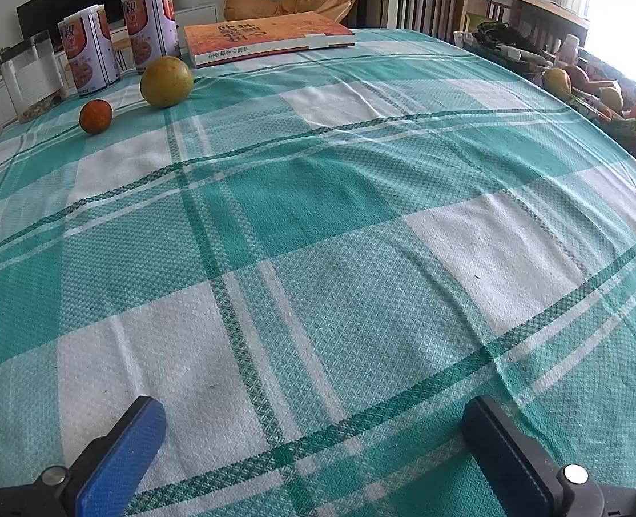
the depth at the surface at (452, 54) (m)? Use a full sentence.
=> The surface at (452, 54) lies at roughly 0.415 m from the camera.
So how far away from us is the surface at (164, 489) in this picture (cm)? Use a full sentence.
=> Seen from the camera, the surface at (164, 489) lies at a depth of 8.5 cm.
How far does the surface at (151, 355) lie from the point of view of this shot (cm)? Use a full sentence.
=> The range from the camera to the surface at (151, 355) is 11.8 cm.
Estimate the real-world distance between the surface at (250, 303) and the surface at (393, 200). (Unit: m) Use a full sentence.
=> The real-world distance between the surface at (250, 303) and the surface at (393, 200) is approximately 0.090 m.
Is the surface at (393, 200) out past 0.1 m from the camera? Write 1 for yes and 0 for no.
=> 1
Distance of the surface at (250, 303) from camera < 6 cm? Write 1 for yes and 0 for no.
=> 0
